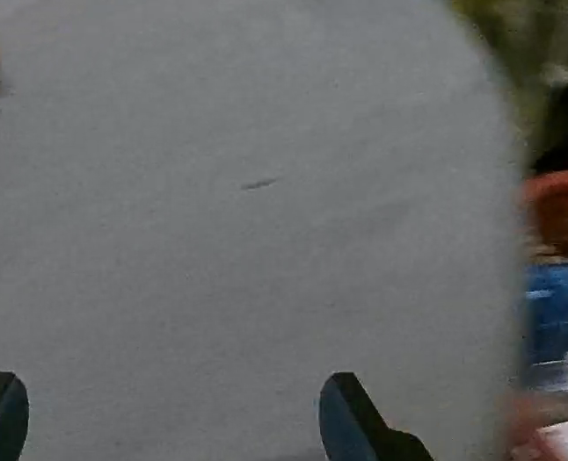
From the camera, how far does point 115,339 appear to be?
0.669ft

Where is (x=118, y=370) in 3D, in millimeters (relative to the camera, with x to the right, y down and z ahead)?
(-62, 54, 195)

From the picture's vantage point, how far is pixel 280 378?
0.649 feet

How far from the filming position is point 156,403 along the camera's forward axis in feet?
0.619

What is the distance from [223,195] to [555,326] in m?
0.235

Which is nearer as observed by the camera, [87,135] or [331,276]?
[331,276]

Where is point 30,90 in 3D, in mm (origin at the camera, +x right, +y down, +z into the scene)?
(-154, -89, 301)

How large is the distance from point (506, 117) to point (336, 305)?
16.7 centimetres

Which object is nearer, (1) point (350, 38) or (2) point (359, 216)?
(2) point (359, 216)

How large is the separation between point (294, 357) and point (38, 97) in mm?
220

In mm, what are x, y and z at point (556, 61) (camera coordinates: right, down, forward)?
(355, -210, 602)

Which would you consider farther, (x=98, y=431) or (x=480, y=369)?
(x=480, y=369)

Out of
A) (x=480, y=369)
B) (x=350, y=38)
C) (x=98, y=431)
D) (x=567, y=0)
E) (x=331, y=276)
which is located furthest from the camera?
(x=567, y=0)

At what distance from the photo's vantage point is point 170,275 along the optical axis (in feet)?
0.732

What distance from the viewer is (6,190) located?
250 millimetres

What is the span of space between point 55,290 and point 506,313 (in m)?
0.194

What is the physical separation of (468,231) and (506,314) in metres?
0.044

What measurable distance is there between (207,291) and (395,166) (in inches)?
4.49

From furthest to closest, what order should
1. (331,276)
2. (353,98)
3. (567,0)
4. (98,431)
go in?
(567,0) → (353,98) → (331,276) → (98,431)

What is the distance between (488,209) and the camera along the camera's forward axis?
0.252 m

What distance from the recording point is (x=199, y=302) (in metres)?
0.216

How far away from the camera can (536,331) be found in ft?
1.068

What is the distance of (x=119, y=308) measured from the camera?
0.213 m
